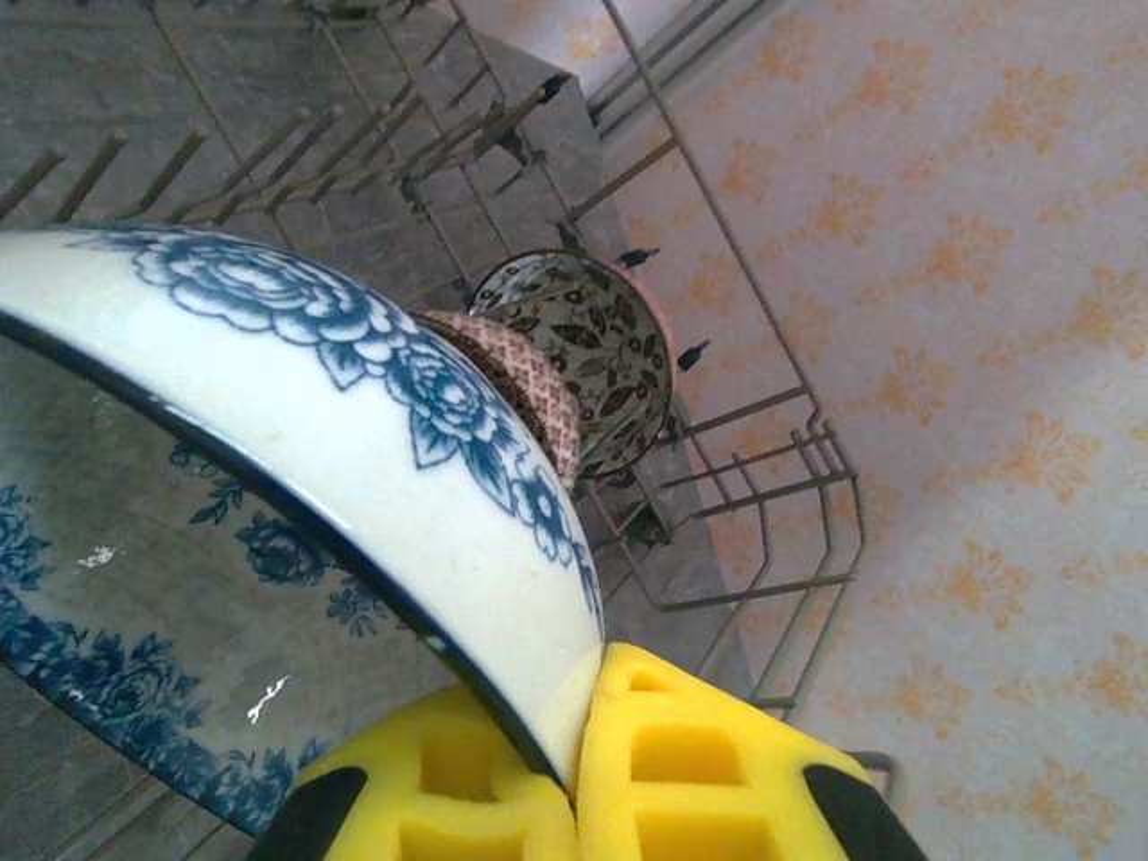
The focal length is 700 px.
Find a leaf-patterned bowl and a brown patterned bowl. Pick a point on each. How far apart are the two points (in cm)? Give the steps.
Leaf-patterned bowl: pixel (589, 345), depth: about 39.1 cm
Brown patterned bowl: pixel (524, 390), depth: about 25.0 cm
Difference in the image plane: about 4.0 cm
Depth difference = 39.1 - 25.0 = 14.1 cm
Distance = sqrt(difference in the image plane^2 + depth difference^2) = sqrt(4.0^2 + 14.1^2) = 14.7 cm
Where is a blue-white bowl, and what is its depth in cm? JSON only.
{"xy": [359, 379], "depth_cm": 6.7}
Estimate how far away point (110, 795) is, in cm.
24.6
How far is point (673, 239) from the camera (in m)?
0.63
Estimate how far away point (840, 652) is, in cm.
53.8
